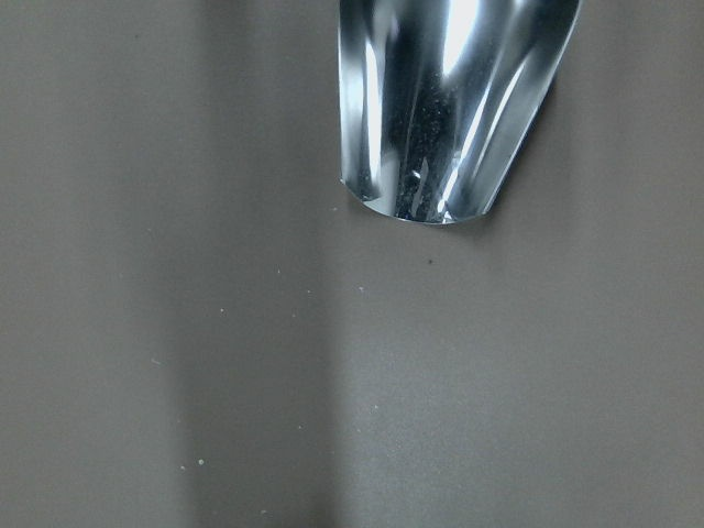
Depth estimate for pixel column 23, row 157, please.
A: 27.1 centimeters
B: 14.8 centimeters
C: 8.1 centimeters
=> A
From where this photo was taken, how far away is pixel column 47, row 273?
A: 59.6 centimeters
B: 274.8 centimeters
C: 27.8 centimeters
D: 128.0 centimeters
=> C
If I'm looking through this camera, how far away is pixel column 125, row 287?
A: 47.8 centimeters
B: 15.8 centimeters
C: 27.5 centimeters
D: 9.1 centimeters
=> C
what is distance of pixel column 362, row 204 to the camera
A: 16.1 centimeters
B: 25.9 centimeters
=> B
